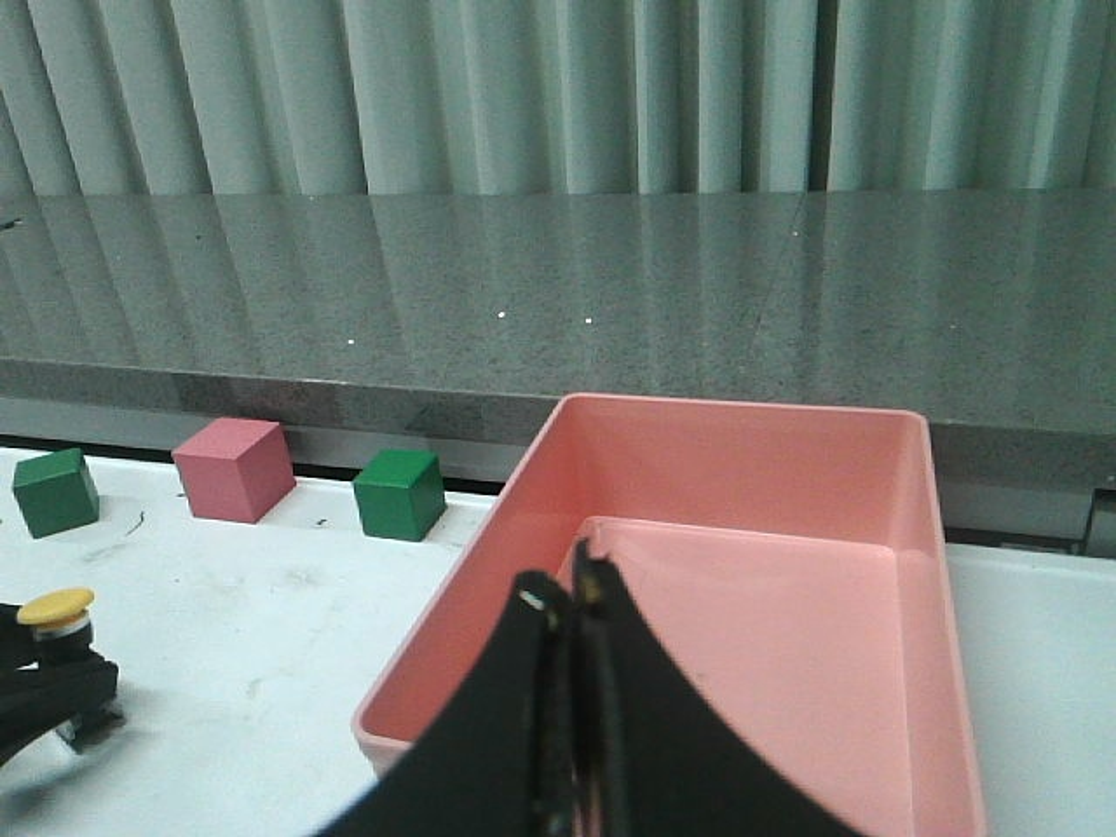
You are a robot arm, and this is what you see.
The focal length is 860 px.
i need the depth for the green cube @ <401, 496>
roughly 625mm
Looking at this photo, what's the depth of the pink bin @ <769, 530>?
roughly 605mm
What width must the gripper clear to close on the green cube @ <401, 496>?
roughly 66mm
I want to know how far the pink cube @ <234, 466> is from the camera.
roughly 661mm
